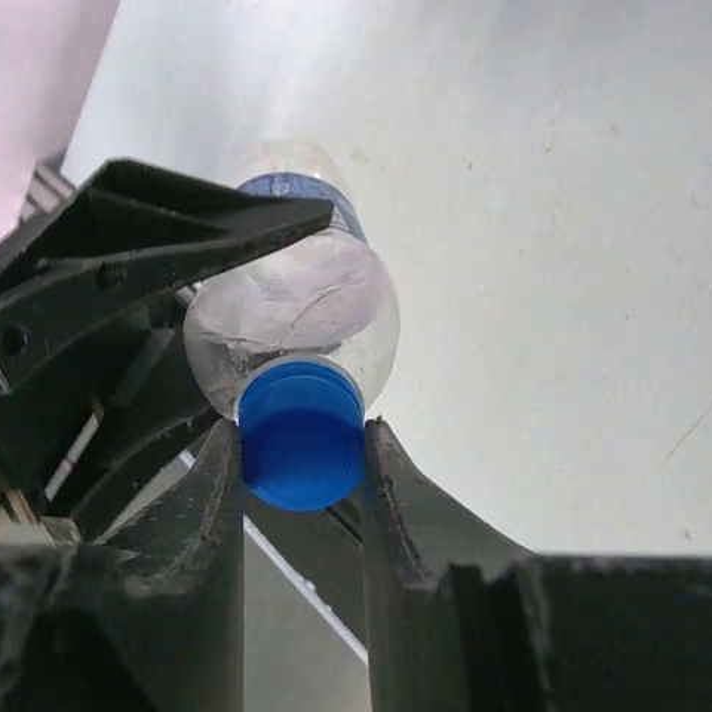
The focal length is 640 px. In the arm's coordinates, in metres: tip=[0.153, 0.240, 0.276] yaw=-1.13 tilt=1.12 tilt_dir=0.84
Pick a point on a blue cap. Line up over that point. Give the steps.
Blue cap: at (298, 408)
Where the gripper would land: (616, 420)
Gap right in the image ≈ 0.009 m, ignoring height (the point only appears left of the landing spot because of the viewpoint)
Gap up in the image ≈ 0.006 m
Image right, in the arm's axes = (cos(yaw), sin(yaw)) = (cos(-1.13), sin(-1.13)) = (0.427, -0.904)
Image up, in the arm's axes = (-sin(yaw), cos(yaw)) = (0.904, 0.427)
Move = gap right × image right + gap up × image up = 0.009 × (0.427, -0.904) + 0.006 × (0.904, 0.427) = (0.009, -0.006) m
Goal = tip + move = (0.153, 0.240) + (0.009, -0.006) = (0.162, 0.234) m
Length of the move = √(0.009² + (-0.006)²) = 0.011 m
Already lined up (within 0.02 m)? 0.011 < 0.02, so yes
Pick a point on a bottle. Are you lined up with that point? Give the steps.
Bottle: at (294, 319)
Where the gripper would land: (616, 420)
Gap right in the image ≈ -0.025 m
Gap up in the image ≈ 0.033 m
Image right, in the arm's axes = (cos(yaw), sin(yaw)) = (cos(-1.13), sin(-1.13)) = (0.427, -0.904)
Image up, in the arm's axes = (-sin(yaw), cos(yaw)) = (0.904, 0.427)
Move = gap right × image right + gap up × image up = -0.025 × (0.427, -0.904) + 0.033 × (0.904, 0.427) = (0.019, 0.037) m
Goal = tip + move = (0.153, 0.240) + (0.019, 0.037) = (0.172, 0.277) m
Length of the move = √(0.019² + 0.037²) = 0.042 m
Lined up (within 0.02 m)? 0.042 ≥ 0.02, so no
